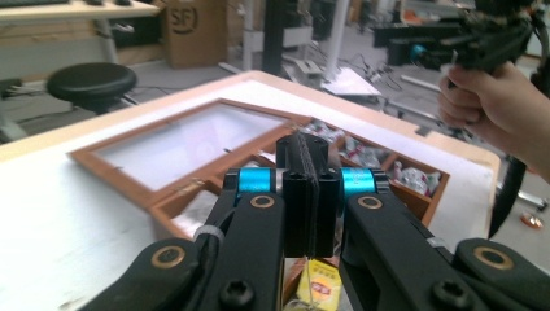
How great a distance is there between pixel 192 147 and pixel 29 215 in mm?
196

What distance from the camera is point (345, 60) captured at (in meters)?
2.987

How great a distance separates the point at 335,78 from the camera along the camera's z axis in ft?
7.656

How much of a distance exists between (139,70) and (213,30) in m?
0.724

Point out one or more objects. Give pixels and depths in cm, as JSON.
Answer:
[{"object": "yellow packet", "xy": [319, 285], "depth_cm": 19.5}]

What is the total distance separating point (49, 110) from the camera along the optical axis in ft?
5.595

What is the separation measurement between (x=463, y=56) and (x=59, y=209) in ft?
1.391

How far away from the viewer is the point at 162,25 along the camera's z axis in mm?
2340

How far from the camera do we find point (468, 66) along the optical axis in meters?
0.250

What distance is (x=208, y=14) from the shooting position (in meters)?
2.384

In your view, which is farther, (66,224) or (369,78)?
(369,78)

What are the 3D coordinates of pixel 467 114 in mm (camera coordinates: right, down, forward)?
(211, -43, 303)

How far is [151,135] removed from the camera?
416 millimetres

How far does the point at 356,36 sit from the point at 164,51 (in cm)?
265.8

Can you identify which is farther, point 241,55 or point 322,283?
point 241,55

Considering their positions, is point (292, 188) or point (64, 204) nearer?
point (292, 188)

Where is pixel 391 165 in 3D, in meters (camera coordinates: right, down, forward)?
(0.137, 0.013, 0.329)

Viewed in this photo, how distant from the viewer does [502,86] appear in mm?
263
